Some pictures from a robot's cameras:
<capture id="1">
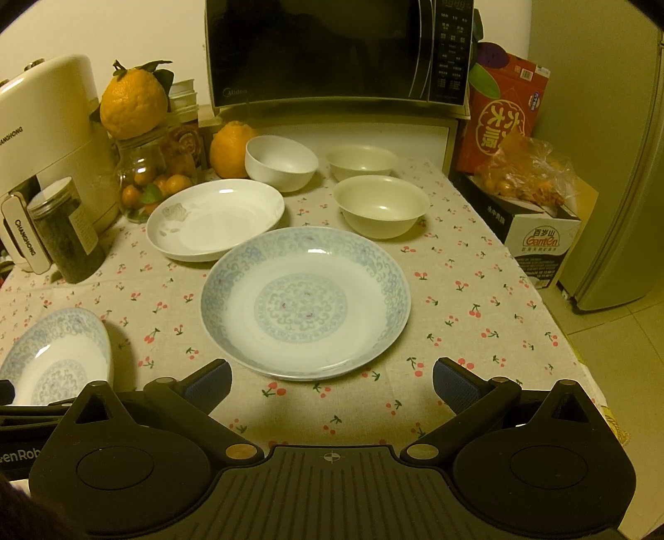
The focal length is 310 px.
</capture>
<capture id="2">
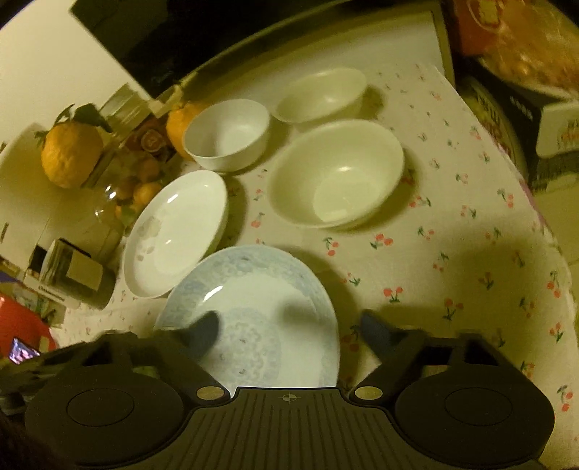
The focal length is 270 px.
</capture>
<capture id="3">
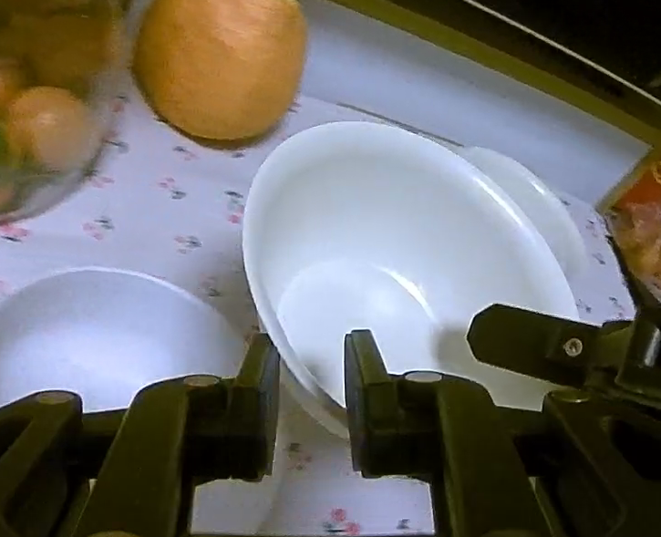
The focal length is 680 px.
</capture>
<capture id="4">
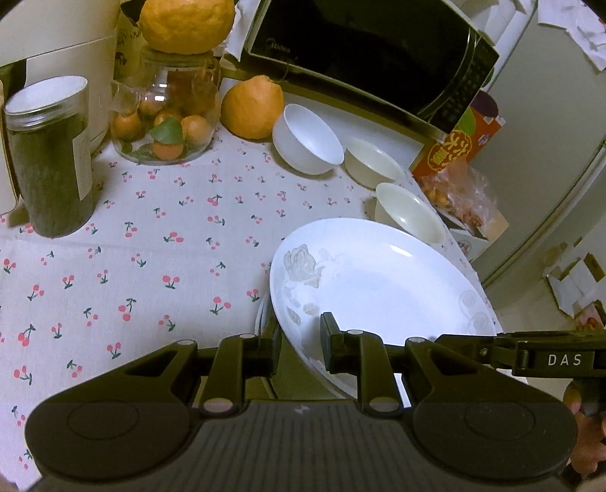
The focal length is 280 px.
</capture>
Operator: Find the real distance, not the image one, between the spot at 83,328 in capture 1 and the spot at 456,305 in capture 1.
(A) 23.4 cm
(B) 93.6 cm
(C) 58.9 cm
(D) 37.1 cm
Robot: D
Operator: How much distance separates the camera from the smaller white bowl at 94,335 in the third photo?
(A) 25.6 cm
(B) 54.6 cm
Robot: A
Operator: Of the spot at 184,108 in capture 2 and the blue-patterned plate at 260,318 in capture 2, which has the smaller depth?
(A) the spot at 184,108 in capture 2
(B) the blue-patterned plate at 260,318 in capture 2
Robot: B
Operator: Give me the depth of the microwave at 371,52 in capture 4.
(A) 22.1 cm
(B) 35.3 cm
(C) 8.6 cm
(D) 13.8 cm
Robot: B
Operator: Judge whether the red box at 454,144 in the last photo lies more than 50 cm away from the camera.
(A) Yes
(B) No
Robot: A
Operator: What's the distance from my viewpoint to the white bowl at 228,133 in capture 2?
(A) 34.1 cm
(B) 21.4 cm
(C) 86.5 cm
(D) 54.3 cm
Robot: A
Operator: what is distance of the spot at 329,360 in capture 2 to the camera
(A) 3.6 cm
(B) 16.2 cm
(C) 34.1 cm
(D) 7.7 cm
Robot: B
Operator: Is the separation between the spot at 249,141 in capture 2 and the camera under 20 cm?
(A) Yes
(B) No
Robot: B
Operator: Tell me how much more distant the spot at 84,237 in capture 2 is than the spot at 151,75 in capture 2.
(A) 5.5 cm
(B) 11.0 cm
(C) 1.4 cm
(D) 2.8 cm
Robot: A
